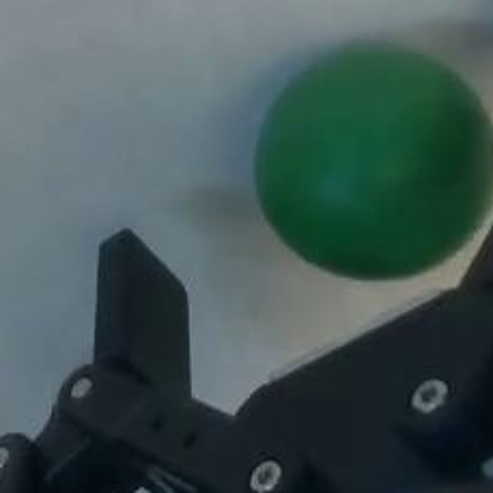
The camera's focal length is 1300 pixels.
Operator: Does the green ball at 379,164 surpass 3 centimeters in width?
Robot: Yes
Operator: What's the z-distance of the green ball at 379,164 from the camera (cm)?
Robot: 22.1 centimeters
